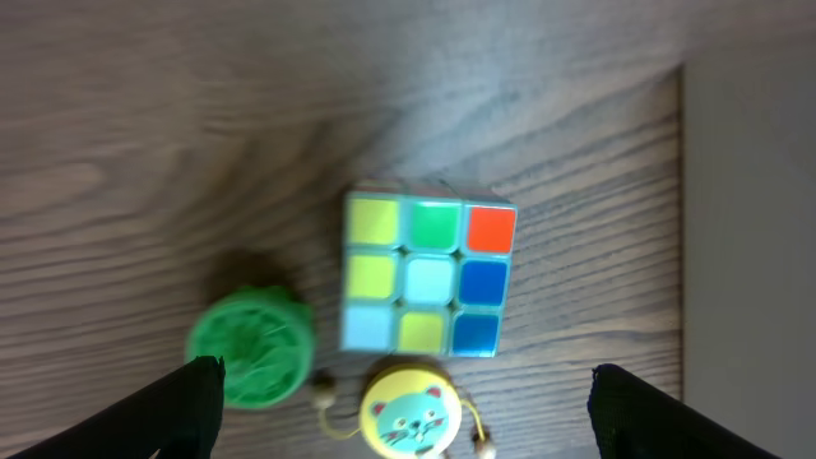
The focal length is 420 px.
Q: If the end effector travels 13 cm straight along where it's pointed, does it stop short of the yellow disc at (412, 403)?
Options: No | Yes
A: No
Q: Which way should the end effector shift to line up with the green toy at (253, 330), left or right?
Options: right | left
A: left
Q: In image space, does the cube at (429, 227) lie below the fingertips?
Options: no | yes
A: no
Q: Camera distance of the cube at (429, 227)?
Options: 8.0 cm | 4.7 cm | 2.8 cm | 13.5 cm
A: 13.5 cm
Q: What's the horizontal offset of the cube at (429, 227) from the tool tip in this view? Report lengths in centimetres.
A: 0.7 cm to the right.
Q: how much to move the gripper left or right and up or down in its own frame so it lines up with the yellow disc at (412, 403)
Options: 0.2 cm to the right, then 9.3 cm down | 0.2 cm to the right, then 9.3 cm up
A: 0.2 cm to the right, then 9.3 cm down
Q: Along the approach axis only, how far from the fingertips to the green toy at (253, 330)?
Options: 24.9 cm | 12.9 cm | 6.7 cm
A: 6.7 cm
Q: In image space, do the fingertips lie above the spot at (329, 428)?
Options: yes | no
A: yes
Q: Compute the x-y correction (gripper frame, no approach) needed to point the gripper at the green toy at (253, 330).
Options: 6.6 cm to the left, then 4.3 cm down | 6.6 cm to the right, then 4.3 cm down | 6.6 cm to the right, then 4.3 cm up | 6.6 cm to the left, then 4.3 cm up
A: 6.6 cm to the left, then 4.3 cm down
